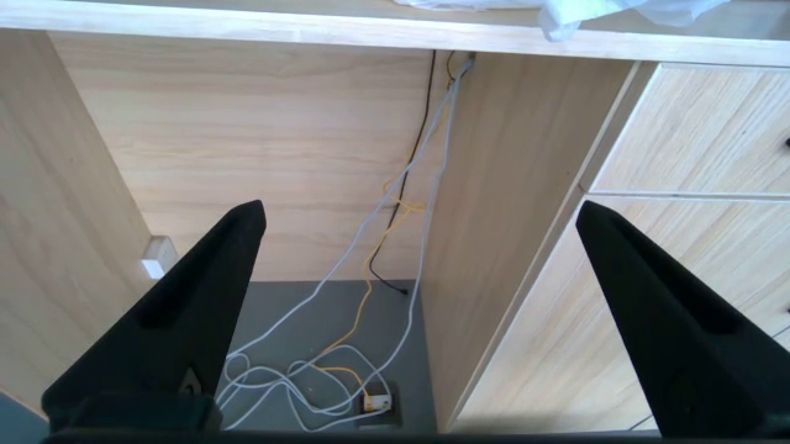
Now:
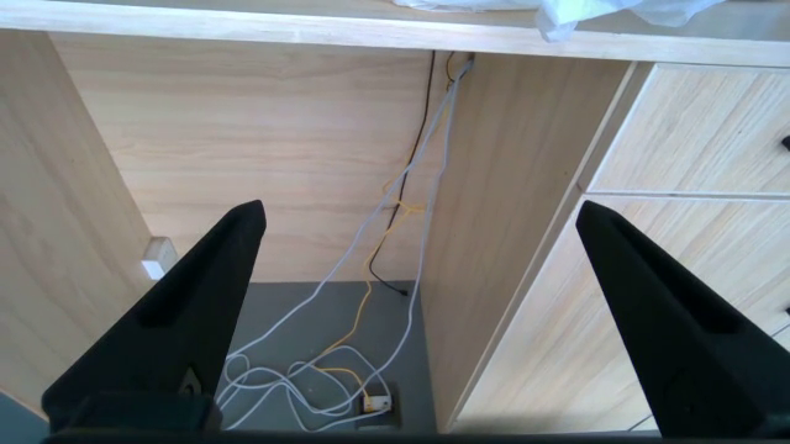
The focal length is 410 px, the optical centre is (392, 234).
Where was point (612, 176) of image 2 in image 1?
[615, 177]
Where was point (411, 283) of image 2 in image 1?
[412, 282]
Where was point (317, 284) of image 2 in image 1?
[318, 283]
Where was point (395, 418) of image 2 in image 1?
[395, 418]
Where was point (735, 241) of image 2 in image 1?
[737, 241]
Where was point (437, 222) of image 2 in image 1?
[438, 222]
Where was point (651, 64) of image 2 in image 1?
[655, 64]
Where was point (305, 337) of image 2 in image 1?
[305, 336]
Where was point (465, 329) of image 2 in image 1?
[466, 329]
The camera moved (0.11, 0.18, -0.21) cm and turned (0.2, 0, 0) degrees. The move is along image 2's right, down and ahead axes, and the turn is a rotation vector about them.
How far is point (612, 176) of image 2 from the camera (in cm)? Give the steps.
Same point in image 1: (615, 177)
Lens distortion: small
Without the rotation = (615, 177) rotated by (-0.2, 0, 0) degrees = (615, 178)
Parallax in x = 615 - 612 = 3 px, too small to triangulate
Estimated depth ~ 36.7 cm
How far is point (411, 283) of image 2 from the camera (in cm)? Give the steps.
Same point in image 1: (412, 282)
Lens distortion: small
Without the rotation = (412, 282) rotated by (-0.2, 0, 0) degrees = (412, 283)
Parallax in x = 412 - 411 = 1 px, too small to triangulate
Estimated depth ~ 119.6 cm
